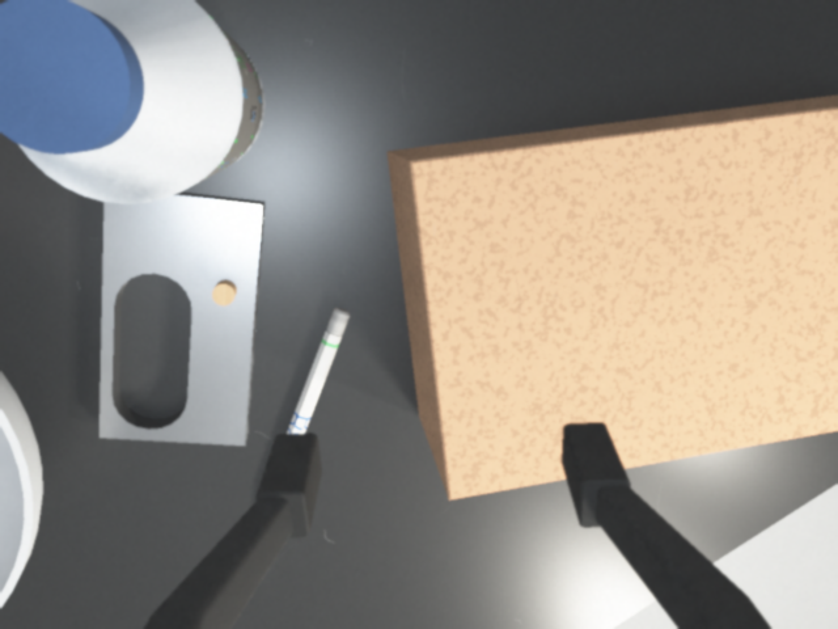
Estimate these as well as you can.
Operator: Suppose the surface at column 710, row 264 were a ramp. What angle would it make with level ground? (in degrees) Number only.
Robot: 0
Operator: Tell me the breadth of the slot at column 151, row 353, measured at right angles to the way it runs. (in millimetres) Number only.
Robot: 32
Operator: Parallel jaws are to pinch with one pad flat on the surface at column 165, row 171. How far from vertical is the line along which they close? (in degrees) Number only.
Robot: 62
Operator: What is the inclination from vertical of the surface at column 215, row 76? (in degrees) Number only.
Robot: 28
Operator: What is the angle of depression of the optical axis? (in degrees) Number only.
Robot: 73
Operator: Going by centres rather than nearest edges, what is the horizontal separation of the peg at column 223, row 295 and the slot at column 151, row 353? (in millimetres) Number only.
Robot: 44
